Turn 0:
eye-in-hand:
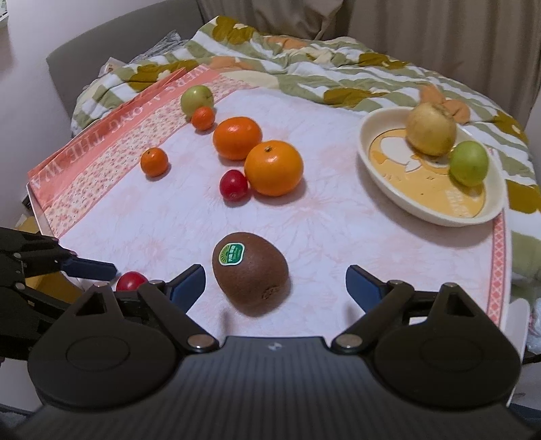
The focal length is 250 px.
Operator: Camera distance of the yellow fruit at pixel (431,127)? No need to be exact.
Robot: about 24 centimeters
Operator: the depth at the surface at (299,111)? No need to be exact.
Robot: about 36 centimeters
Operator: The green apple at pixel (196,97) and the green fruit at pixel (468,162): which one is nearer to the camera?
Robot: the green fruit
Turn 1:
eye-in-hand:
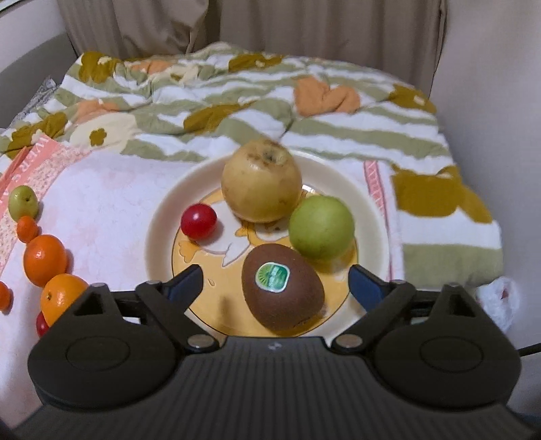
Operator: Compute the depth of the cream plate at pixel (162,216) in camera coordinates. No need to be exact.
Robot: about 21 centimeters
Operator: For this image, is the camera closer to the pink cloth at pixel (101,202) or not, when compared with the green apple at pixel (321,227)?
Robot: no
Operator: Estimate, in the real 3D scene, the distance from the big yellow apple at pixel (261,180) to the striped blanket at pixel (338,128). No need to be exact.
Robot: about 54 centimeters
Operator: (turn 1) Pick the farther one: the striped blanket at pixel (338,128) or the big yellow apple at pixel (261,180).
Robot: the striped blanket
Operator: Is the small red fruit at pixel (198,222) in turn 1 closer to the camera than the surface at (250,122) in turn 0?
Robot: yes
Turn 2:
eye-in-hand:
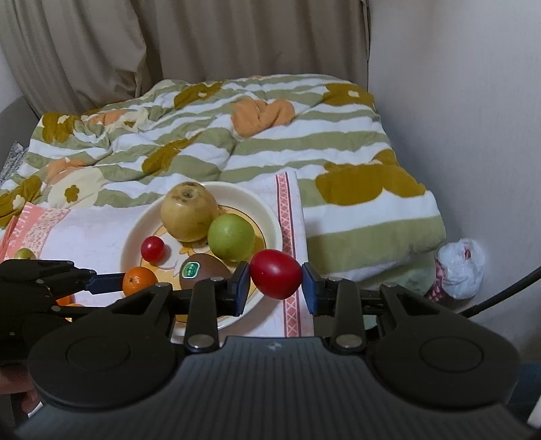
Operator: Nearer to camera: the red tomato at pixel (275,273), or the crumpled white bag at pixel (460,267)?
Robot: the red tomato
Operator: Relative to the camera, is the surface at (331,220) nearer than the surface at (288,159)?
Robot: yes
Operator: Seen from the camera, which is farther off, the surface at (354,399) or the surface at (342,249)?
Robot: the surface at (342,249)
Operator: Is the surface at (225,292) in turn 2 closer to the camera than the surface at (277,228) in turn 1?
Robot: yes
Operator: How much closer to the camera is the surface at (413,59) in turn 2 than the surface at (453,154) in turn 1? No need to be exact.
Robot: 14 centimeters
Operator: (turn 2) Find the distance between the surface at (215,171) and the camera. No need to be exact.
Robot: about 68 centimeters
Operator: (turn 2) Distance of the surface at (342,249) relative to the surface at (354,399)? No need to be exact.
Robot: about 41 centimeters
